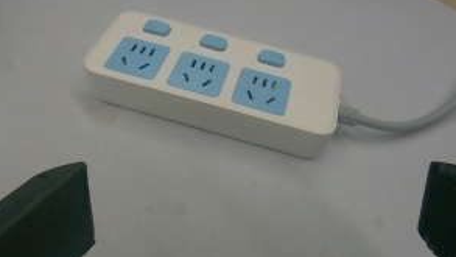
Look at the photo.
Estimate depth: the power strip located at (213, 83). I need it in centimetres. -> About 21.4 centimetres from the camera.
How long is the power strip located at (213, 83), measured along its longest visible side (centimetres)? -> It measures roughly 16.3 centimetres.
